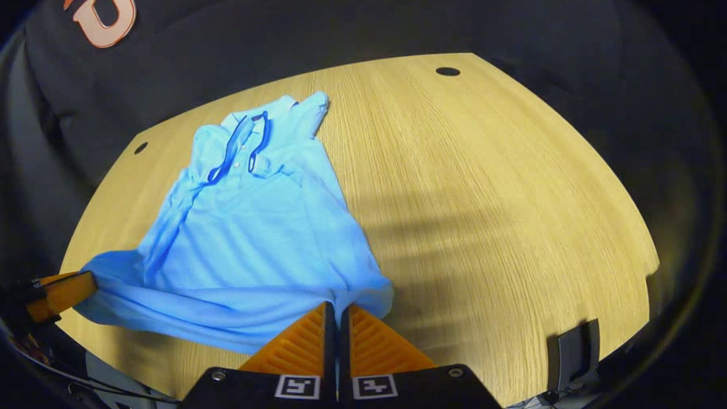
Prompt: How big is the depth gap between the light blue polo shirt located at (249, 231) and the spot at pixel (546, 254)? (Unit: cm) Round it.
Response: about 6 cm

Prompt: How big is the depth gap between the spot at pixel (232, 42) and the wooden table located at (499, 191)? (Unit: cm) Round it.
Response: about 17 cm

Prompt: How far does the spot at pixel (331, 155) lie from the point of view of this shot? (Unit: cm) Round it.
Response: about 34 cm

